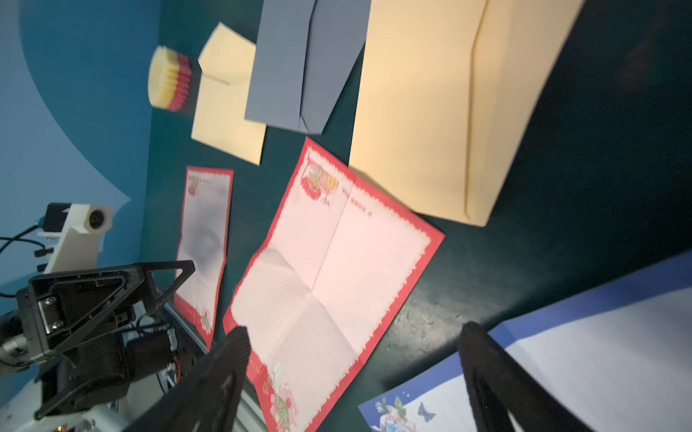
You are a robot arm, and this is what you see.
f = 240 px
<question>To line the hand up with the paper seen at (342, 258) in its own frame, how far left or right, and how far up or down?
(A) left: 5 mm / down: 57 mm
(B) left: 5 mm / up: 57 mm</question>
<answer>(A) left: 5 mm / down: 57 mm</answer>
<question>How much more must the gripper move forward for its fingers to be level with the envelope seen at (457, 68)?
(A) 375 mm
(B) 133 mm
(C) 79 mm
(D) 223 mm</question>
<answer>(B) 133 mm</answer>
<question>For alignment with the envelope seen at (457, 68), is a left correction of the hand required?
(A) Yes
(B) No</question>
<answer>(B) No</answer>
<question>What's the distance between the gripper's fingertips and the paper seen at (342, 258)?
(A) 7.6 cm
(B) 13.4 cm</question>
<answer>(B) 13.4 cm</answer>
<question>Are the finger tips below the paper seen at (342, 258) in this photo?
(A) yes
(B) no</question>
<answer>(A) yes</answer>
